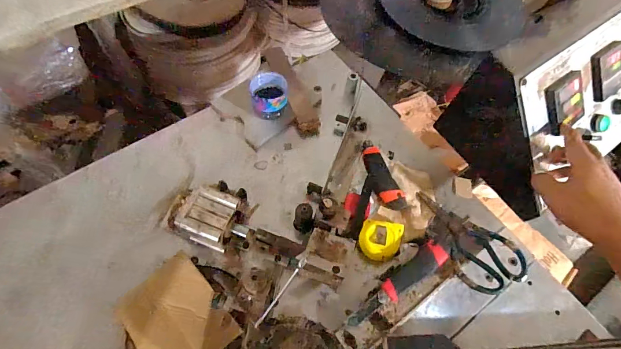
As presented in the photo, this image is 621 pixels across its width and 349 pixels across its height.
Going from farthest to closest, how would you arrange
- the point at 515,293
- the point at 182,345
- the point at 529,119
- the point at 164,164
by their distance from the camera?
the point at 164,164, the point at 515,293, the point at 182,345, the point at 529,119

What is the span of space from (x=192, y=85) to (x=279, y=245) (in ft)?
3.991

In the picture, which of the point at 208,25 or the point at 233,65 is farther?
the point at 233,65

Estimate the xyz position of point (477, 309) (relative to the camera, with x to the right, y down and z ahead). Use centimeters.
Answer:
(28.5, 23.2, 60.4)

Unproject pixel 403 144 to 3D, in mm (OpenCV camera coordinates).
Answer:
(199, -65, 755)

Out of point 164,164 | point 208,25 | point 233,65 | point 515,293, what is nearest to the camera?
point 515,293

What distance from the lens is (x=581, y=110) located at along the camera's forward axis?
53.2 centimetres

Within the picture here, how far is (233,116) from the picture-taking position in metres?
0.763

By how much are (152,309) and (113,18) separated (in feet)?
3.628

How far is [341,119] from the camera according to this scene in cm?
74.9

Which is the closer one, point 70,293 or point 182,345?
point 182,345

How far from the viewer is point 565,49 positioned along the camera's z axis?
0.503 meters

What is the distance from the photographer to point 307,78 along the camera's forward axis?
32.22 inches

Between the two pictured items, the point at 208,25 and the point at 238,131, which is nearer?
the point at 238,131

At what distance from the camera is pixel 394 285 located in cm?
55.4

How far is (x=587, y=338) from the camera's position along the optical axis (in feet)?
1.905

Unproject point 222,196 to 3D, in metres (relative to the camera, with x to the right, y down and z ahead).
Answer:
(-0.147, 0.036, 0.589)

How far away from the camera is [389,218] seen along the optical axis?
0.672 m

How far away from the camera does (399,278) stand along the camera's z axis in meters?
0.561

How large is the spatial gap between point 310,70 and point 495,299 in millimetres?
602

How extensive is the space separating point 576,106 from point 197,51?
56.47 inches

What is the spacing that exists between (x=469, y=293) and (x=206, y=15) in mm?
1405

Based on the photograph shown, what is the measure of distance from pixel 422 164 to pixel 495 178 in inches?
6.22
